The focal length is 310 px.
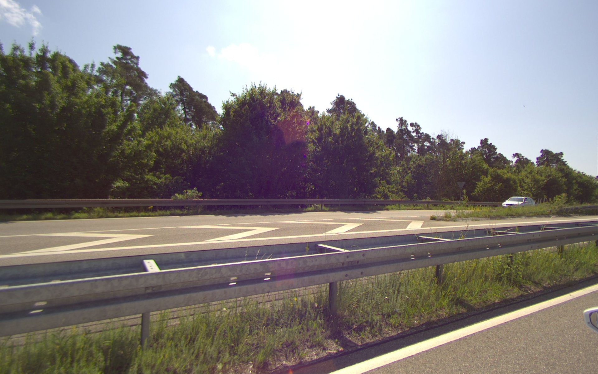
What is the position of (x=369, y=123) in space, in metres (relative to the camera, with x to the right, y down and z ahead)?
(5.67, -5.26, 25.49)

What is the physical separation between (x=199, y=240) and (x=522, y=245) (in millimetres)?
6832

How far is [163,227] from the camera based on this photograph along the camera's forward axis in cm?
954

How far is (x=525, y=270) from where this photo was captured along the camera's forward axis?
5.36 meters

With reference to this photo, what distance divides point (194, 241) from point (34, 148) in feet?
40.3

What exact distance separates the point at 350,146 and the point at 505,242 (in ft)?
66.5

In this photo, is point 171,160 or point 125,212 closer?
point 125,212

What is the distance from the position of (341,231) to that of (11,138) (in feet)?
48.3

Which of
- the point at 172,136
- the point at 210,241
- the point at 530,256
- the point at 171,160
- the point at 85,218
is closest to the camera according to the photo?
the point at 530,256

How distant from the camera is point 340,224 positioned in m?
11.6

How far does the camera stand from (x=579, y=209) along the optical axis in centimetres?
2230

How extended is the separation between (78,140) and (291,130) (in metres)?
11.9

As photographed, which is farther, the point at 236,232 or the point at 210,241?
the point at 236,232

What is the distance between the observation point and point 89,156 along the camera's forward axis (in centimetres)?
1563

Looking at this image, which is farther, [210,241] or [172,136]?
[172,136]

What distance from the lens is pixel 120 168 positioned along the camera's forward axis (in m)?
16.7

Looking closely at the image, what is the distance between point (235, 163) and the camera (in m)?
20.2

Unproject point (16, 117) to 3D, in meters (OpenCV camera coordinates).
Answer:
(-13.60, -3.27, 14.61)

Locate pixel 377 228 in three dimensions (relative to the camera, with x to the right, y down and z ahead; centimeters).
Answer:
(270, 133, 1081)

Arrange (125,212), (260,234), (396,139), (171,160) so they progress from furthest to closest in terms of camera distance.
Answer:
(396,139), (171,160), (125,212), (260,234)

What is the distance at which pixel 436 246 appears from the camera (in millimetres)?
4049

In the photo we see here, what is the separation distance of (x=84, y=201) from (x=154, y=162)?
7528mm

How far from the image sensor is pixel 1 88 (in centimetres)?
1293
